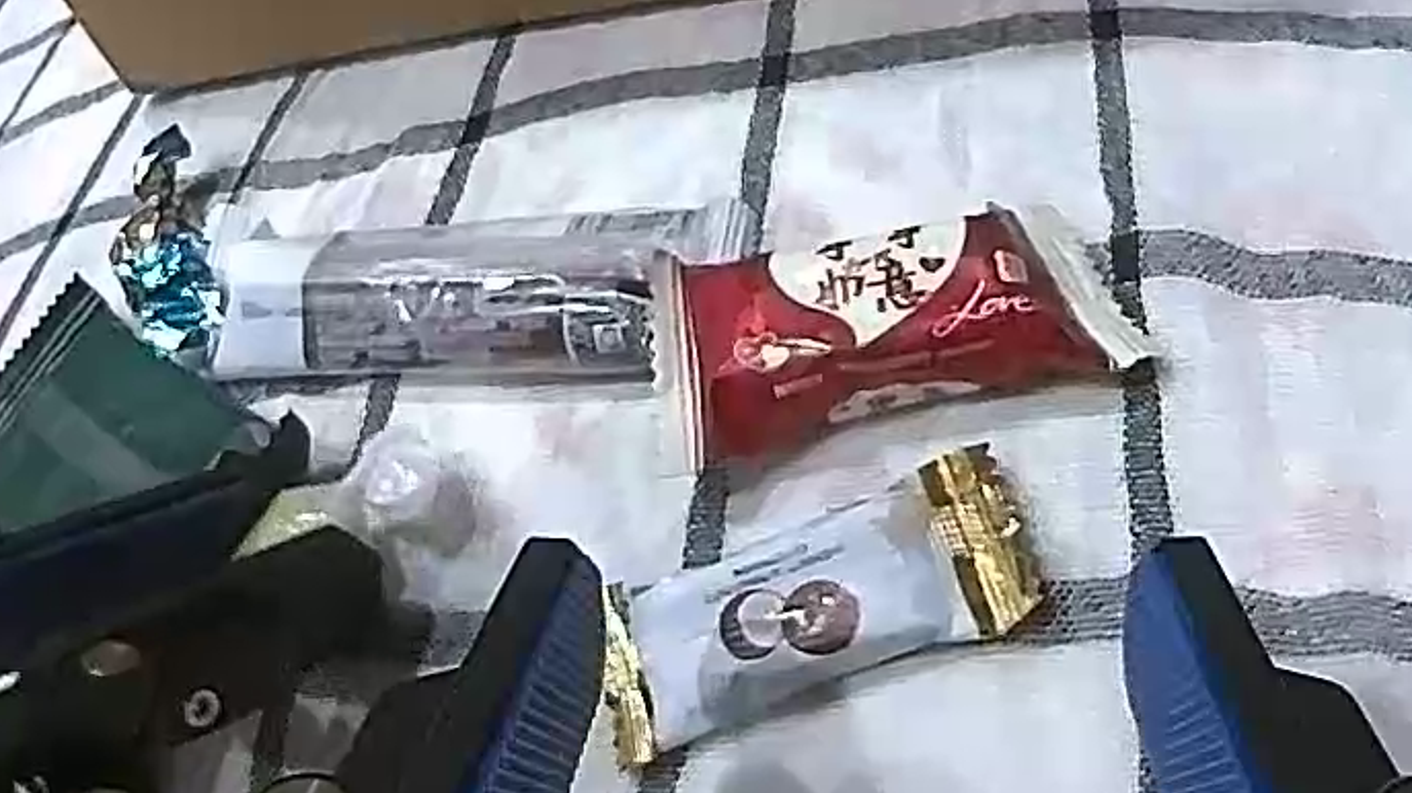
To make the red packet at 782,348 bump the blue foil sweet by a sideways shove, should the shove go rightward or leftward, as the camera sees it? leftward
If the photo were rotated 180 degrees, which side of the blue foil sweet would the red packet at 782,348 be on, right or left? left
